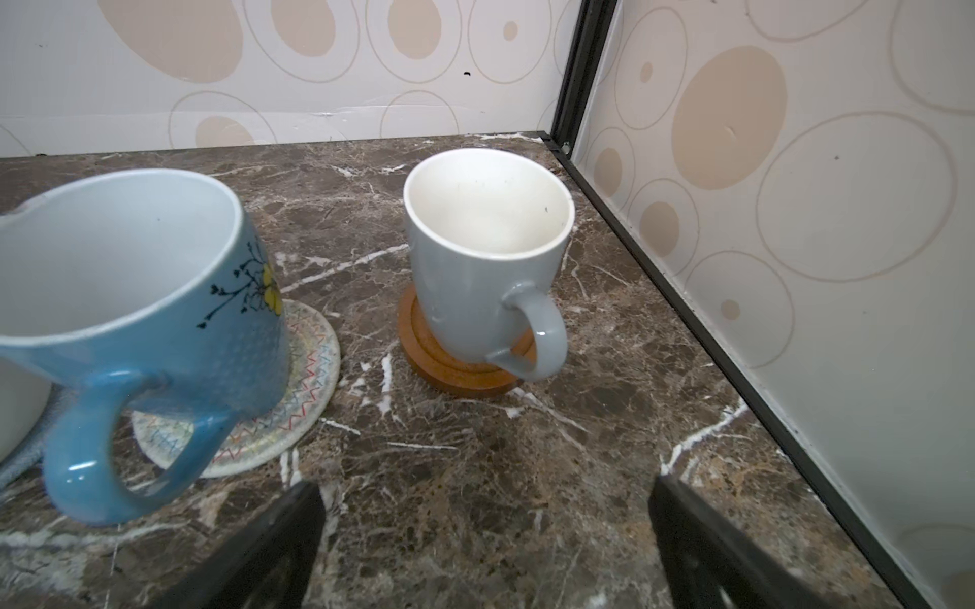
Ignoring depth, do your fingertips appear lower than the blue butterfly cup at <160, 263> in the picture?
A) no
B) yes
B) yes
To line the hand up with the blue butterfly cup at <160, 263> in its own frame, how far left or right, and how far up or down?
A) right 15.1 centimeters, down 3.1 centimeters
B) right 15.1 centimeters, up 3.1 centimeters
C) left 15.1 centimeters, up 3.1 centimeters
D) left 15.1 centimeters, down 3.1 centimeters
C) left 15.1 centimeters, up 3.1 centimeters
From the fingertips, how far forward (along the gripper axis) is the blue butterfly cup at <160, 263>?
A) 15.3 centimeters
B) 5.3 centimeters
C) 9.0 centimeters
C) 9.0 centimeters
